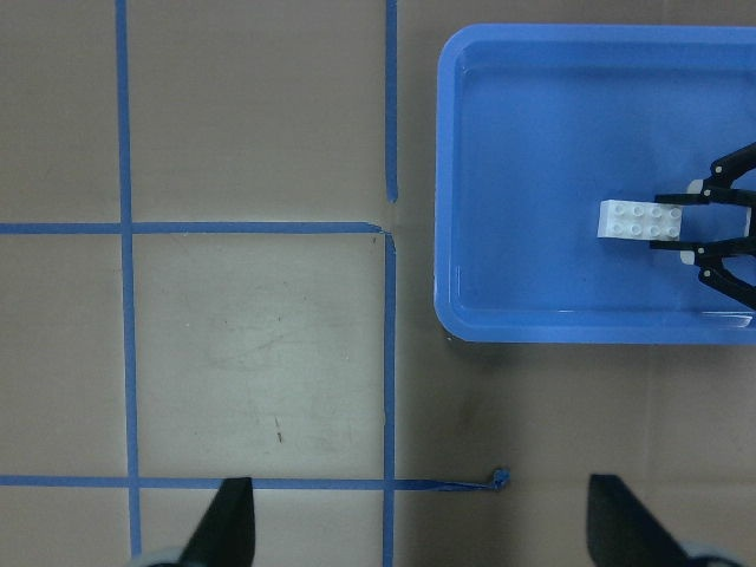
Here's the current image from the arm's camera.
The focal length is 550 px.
(1) Tell me the sideways distance I'd have to cover to line up with the blue tray at (562, 118). In meters, please. Format: JSON Positive means right.
Solution: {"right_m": 0.149}
(2) Checking: how far is the blue tray at (562, 118) from my camera right now? In meters, please. Format: JSON
Solution: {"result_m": 0.486}
(3) Tell me whether the blue tray at (562, 118) is above or below the gripper axis in the wrist view, and how far. In meters, please. Format: JSON Positive means up.
Solution: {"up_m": 0.170}
